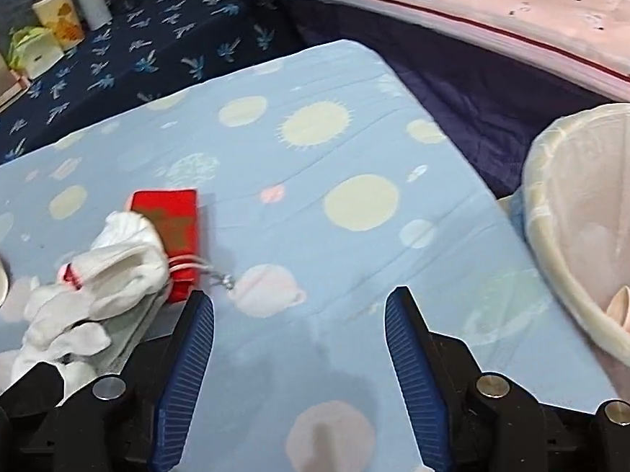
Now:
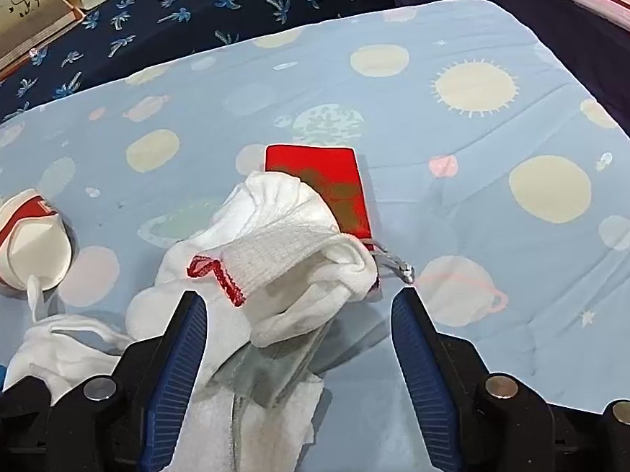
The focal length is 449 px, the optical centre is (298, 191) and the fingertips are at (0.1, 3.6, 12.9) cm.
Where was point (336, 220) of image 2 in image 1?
[162, 242]
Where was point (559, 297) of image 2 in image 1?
[351, 291]
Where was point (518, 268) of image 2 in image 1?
[319, 270]
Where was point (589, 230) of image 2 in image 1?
[390, 233]
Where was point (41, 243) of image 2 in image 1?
out of view
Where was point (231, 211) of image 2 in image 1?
[100, 241]
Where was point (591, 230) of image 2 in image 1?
[392, 233]
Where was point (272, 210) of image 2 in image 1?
[121, 237]
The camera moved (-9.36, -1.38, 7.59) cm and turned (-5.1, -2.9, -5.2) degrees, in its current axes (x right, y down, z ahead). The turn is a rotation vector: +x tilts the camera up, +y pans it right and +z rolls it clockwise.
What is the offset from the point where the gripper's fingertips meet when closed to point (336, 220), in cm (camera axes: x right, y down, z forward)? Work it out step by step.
In image 1: (162, 242)
Lens distortion: small
Without the rotation = (162, 242) rotated by (5.1, 2.9, 5.2) degrees = (185, 190)
Parallax in x = 185 - 336 = -151 px
Pixels from centre = 185 - 298 = -113 px
Depth = (focal length * move right - pixels from centre * move ahead) / parallax = (449 * (-9.36) - (-113) * 7.59) / (-151) = (-4202.64 - (-857.67)) / (-151) = -3344.97 / (-151) = 22.2 cm
Right of the camera = (x - centre x) * depth / focal length = (336 - 298) * 22.2 / 449 = 1.9 cm
Down from the camera = (y - centre y) * depth / focal length = (220 - 191) * 22.2 / 449 = 1.4 cm
From the fingertips = (right, down, depth) - fingertips = (1.9, 1.4, 22.2) - (0.1, 3.6, 12.9) = (1.8, -2.2, 9.3) cm
Between the fingers? no
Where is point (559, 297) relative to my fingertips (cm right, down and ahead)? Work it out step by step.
In image 1: (351, 291)
Lens distortion: too large to triangulate
Depth: about 20.0 cm
Right of the camera: about 13.6 cm
Down from the camera: about 5.5 cm
From the fingertips = (right, down, depth) - fingertips = (13.6, 5.5, 20.0) - (0.1, 3.6, 12.9) = (13.5, 1.9, 7.1) cm
Between the fingers? no
